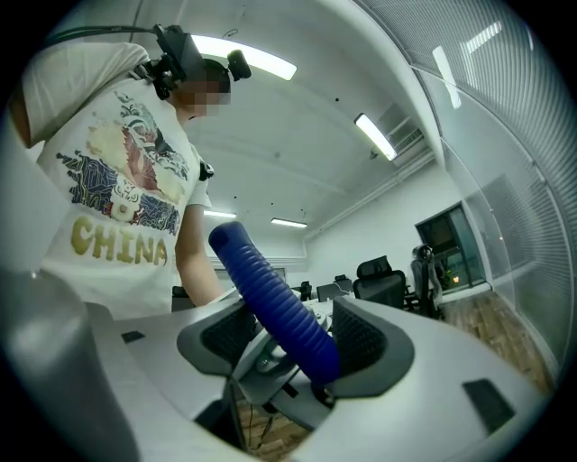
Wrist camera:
Prompt: Tell me the distance from the viewpoint to point column 236, row 129. Give it in feet. Format: JSON
Response: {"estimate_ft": 7.0}

Prompt: farther from camera: point column 227, row 170 or point column 325, row 123? Format: JSON
Response: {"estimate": "point column 227, row 170"}

Prompt: What is the distance between the camera and point column 391, row 257? Give it in feet. Format: JSON
Response: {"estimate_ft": 9.6}

Prompt: whats closer to the camera point column 414, row 261 or point column 356, row 206
Format: JSON
Response: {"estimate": "point column 414, row 261"}

Prompt: What's the depth of point column 349, row 133 in this frame? Give it in feet. Format: JSON
Response: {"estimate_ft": 8.0}

